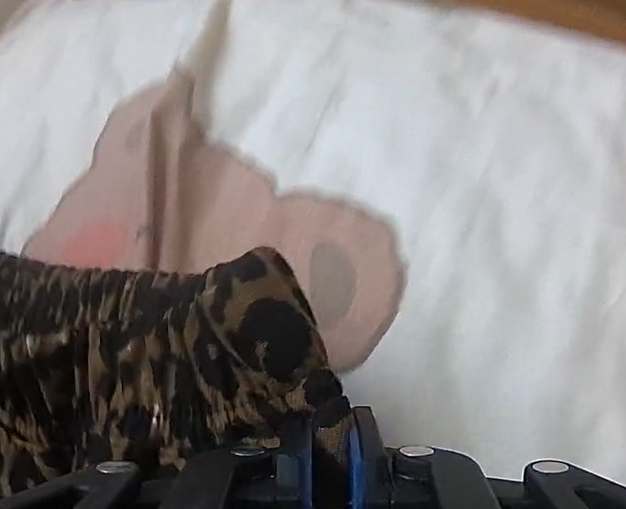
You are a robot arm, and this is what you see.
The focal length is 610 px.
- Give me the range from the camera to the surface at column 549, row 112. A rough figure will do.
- From where the picture was taken, the surface at column 549, row 112 is about 26 cm away.
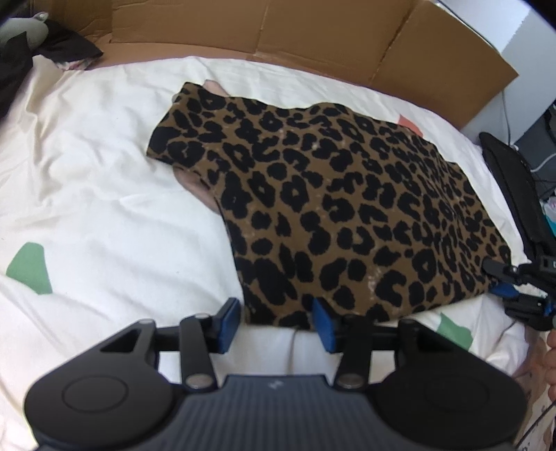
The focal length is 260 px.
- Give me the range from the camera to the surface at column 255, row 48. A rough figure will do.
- From where the picture was taken, the surface at column 255, row 48 is about 36 cm away.
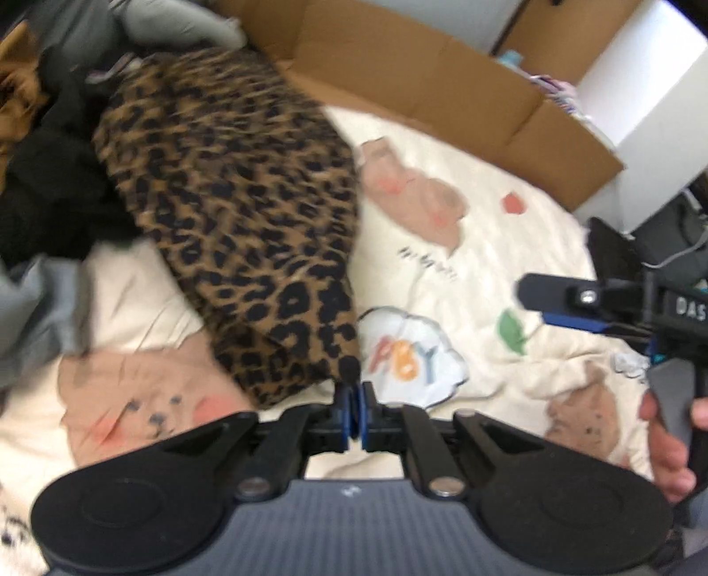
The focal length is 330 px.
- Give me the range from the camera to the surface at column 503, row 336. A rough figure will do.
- From where the picture was taken, the surface at column 503, row 336 is about 37 cm away.
